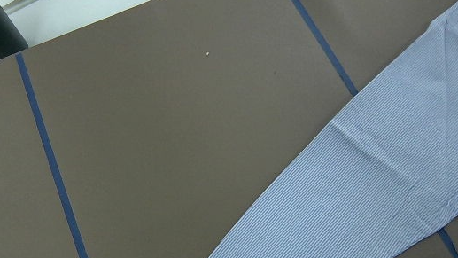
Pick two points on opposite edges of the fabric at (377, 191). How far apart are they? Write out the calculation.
True size ≈ 17.3 cm
Endpoints: (321, 132), (422, 238)
Apparent size = sqrt((422 - 321)^2 + (238 - 132)^2) = 146 px
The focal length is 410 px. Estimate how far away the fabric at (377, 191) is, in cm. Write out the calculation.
Distance from the camera = focal length * true size / apparent size = 410 * 17.3 / 146 = 48.6 cm
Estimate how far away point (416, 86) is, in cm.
53.7
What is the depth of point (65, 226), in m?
0.516
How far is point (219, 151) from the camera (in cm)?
53.2
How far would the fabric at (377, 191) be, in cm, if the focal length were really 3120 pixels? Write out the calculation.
Distance from the camera = focal length * true size / apparent size = 3120 * 17.3 / 146 = 369.7 cm
